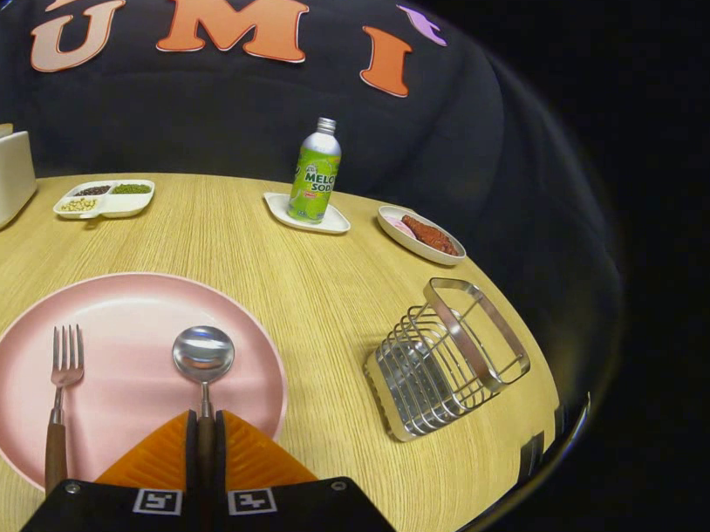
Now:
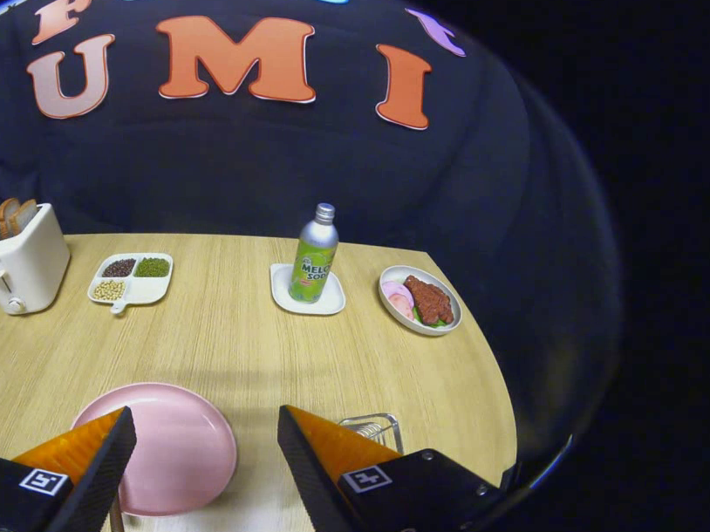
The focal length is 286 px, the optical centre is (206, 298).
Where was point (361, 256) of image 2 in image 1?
[352, 201]
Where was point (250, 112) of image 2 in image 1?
[242, 67]
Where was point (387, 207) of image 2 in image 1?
[371, 162]
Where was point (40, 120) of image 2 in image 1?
[29, 76]
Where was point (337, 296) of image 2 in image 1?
[339, 220]
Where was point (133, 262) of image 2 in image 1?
[109, 187]
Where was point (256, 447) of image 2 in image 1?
[299, 362]
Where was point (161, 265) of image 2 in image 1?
[141, 187]
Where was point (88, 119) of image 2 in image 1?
[79, 71]
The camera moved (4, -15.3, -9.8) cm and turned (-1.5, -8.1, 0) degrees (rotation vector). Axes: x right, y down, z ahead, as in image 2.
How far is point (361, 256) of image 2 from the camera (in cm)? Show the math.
Same point in image 1: (352, 201)
Lens distortion: too large to triangulate
Estimated depth ≈ 59.7 cm
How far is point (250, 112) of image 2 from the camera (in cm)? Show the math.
Same point in image 1: (242, 67)
Lens distortion: too large to triangulate
Estimated depth ≈ 48.8 cm
